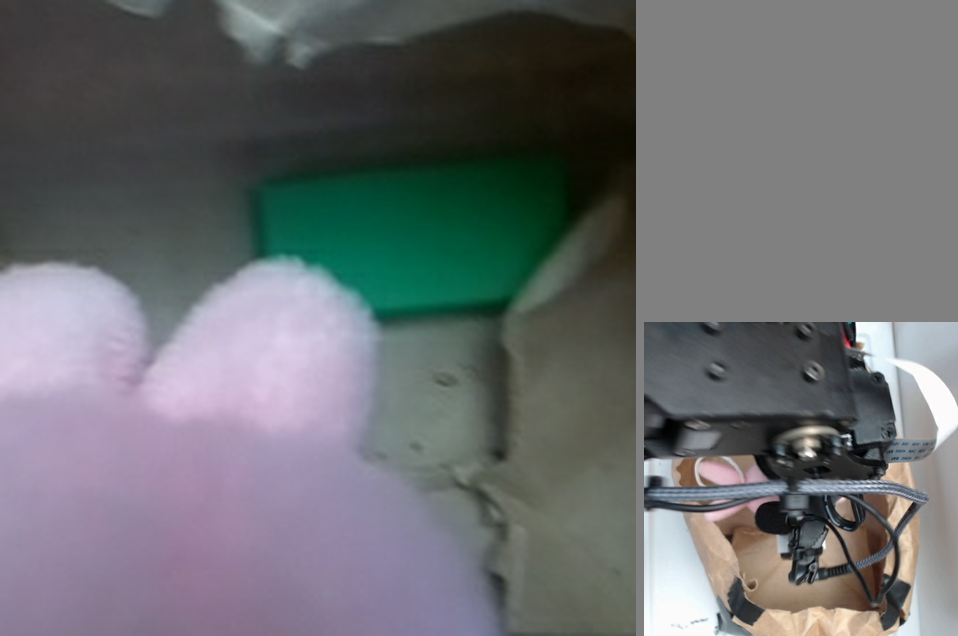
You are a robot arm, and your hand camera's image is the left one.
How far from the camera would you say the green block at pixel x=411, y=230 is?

0.234 m.

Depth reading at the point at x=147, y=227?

0.229 m.

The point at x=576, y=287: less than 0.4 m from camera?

Yep.

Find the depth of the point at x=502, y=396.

0.231 m.

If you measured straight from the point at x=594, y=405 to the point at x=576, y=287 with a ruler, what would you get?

0.027 m.

